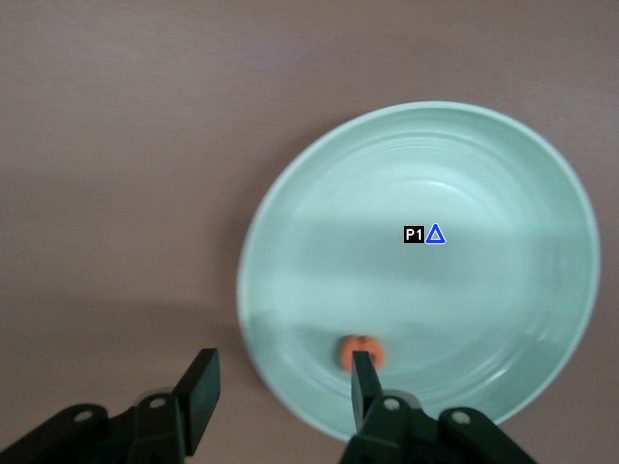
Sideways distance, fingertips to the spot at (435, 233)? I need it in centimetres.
right 8.4 centimeters
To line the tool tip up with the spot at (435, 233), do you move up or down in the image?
up
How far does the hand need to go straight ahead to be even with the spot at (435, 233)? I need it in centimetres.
approximately 6.0 centimeters
